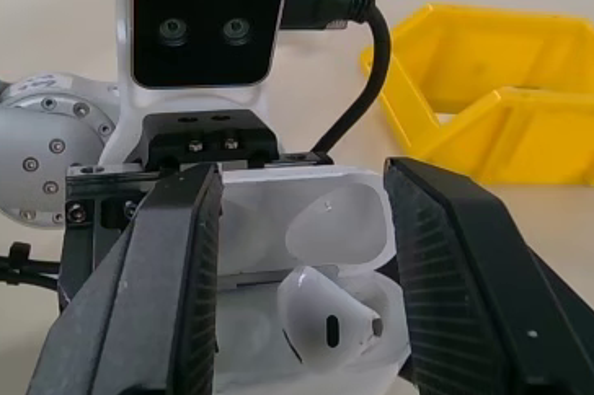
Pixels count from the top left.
Q1. How much is the width of the white earbud in centimetres?
A1. 2.0

